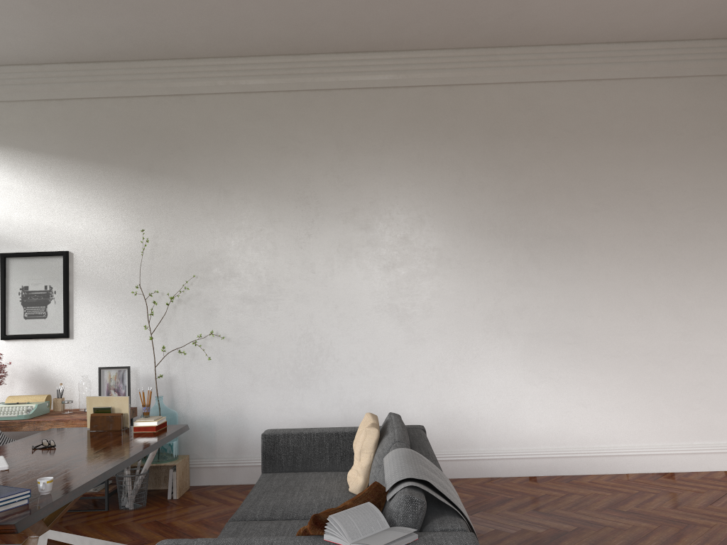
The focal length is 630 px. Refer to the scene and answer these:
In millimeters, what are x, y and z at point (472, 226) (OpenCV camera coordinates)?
(1016, -555, 5871)

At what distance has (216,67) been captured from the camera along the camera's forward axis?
234 inches

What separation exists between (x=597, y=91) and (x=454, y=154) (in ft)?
4.84

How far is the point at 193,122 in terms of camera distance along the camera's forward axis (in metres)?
5.96

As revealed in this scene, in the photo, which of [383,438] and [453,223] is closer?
[383,438]

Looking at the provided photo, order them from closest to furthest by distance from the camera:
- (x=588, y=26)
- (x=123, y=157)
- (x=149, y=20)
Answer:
1. (x=149, y=20)
2. (x=588, y=26)
3. (x=123, y=157)

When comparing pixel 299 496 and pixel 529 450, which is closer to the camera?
pixel 299 496

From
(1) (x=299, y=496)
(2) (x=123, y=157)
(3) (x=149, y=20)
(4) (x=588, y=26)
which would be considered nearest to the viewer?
(1) (x=299, y=496)

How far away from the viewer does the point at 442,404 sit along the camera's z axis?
5.79 meters

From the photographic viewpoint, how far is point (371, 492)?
269cm

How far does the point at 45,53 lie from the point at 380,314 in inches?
153

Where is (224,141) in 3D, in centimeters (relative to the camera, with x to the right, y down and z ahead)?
(-131, -137, 595)

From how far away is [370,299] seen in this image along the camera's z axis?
585cm

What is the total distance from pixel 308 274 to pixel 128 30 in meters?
2.61

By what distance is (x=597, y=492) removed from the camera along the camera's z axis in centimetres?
513

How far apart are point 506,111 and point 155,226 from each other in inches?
137

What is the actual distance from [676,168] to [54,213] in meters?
5.85

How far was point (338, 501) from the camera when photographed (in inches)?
150

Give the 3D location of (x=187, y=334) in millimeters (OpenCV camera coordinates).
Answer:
(-1642, 450, 5860)

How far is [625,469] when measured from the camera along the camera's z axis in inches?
225

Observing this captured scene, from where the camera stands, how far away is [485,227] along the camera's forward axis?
5.87 m

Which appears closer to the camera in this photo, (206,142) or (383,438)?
(383,438)

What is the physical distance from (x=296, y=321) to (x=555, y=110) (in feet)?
10.3
